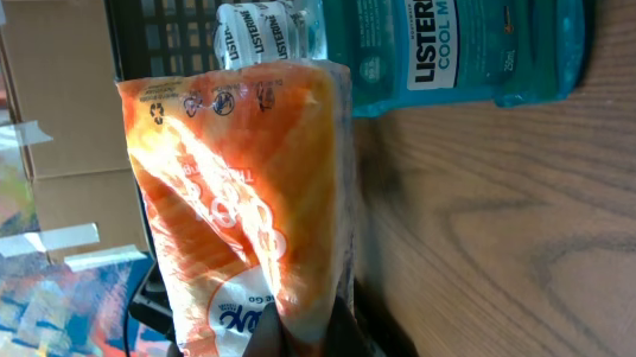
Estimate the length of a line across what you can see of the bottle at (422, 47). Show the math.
Actual size ≈ 16.9 cm
Endpoints: (215, 47), (583, 47)
Size in pixels = 583 − 215 = 368 px
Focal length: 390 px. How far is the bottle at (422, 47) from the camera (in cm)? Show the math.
Depth = focal length × actual size / size in pixels = 390 × 16.9 / 368 = 17.9 cm
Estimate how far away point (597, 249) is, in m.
0.191
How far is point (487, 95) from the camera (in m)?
0.184
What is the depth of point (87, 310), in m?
0.974
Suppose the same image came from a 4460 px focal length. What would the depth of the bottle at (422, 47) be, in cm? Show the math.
Depth = focal length × actual size / size in pixels = 4460 × 16.9 / 368 = 204.8 cm
